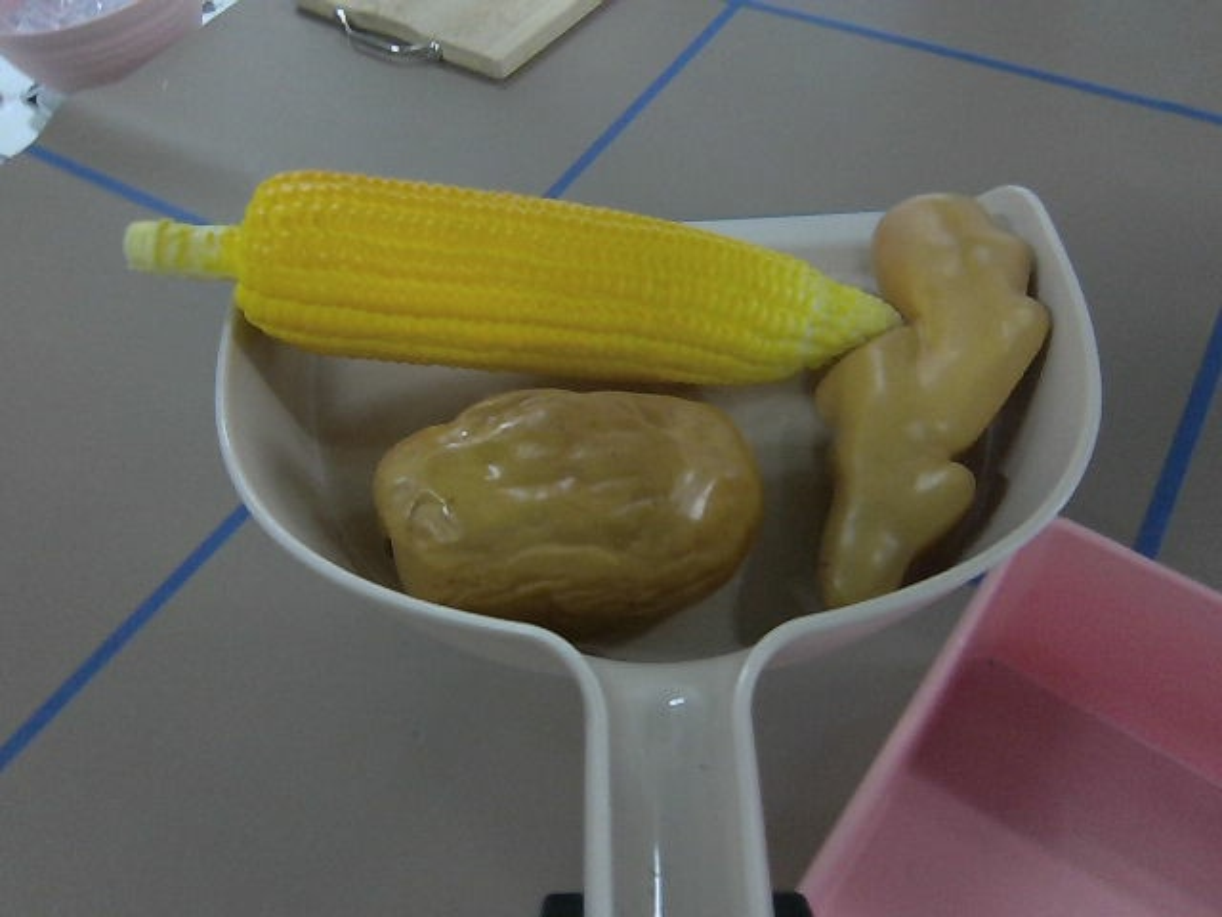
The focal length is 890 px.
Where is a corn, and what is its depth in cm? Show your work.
Pixel: (350, 266)
Edge pixels: (124, 243), (897, 320)
Size in the image = √((897 - 124)² + (320 - 243)²) = 777 px
Real size ≈ 18.9 cm
Distance = focal length · real size / size in the image = 890 · 18.9 / 777 = 21.6 cm
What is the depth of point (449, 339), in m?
0.217
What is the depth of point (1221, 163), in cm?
55.0
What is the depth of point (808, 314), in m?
0.226
